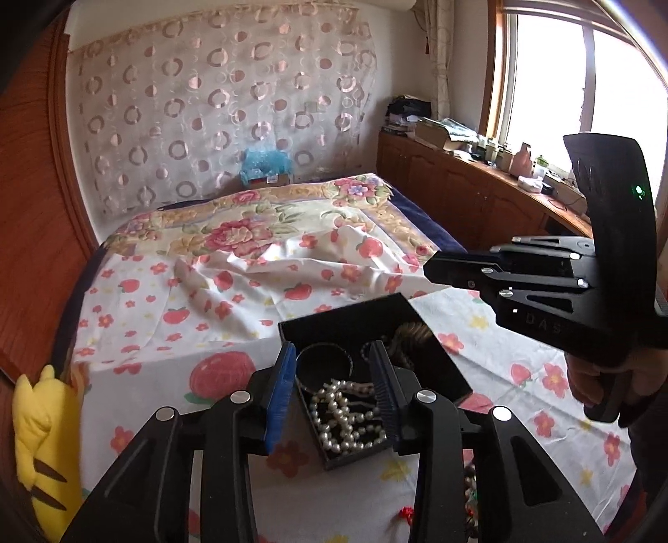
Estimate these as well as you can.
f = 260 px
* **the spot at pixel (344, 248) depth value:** 31.3 inches
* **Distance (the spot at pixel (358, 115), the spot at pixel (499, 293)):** 82.6 inches
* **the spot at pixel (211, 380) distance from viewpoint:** 8.9 inches
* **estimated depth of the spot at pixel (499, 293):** 4.3 inches
